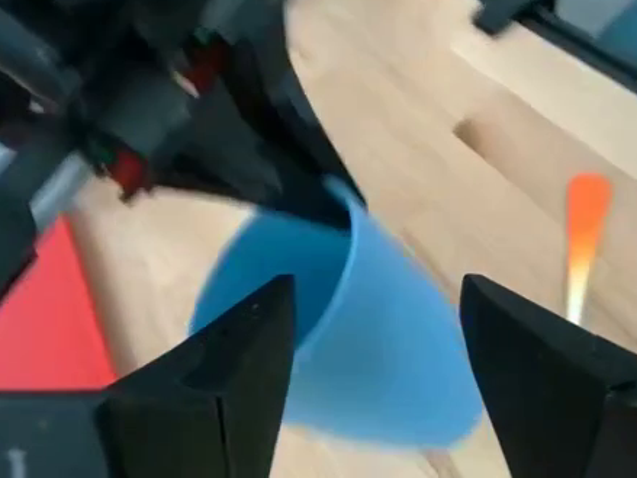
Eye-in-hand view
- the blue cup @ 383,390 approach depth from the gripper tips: 1 inch.
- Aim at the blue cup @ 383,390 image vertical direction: Down.
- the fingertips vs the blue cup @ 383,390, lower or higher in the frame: Higher.
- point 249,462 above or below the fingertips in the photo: Below.
